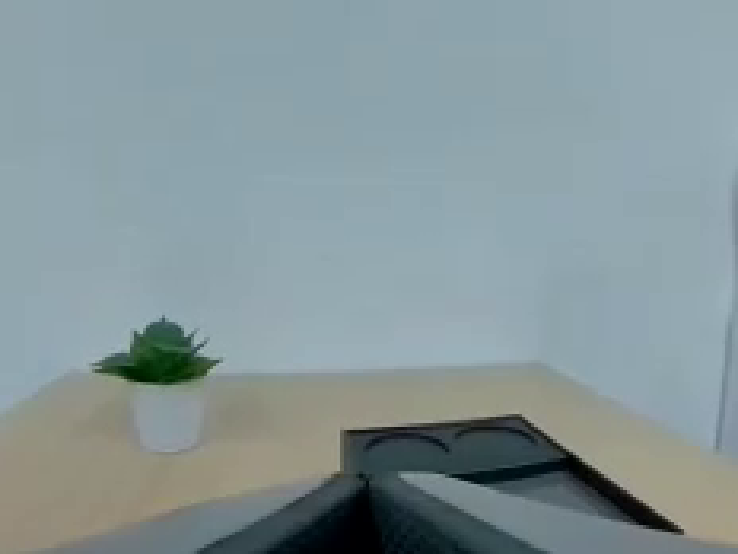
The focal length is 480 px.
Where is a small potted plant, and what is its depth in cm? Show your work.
Position in the image: (163, 364)
Endpoints: (131, 408), (214, 360)
Apparent size = √((214 − 131)² + (408 − 360)²) = 96 px
True size ≈ 11.6 cm
Distance from the camera = focal length × true size ÷ apparent size = 480 × 11.6 ÷ 96 = 58.0 cm
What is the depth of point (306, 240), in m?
0.928
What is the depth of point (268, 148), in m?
0.917
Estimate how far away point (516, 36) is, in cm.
98.5
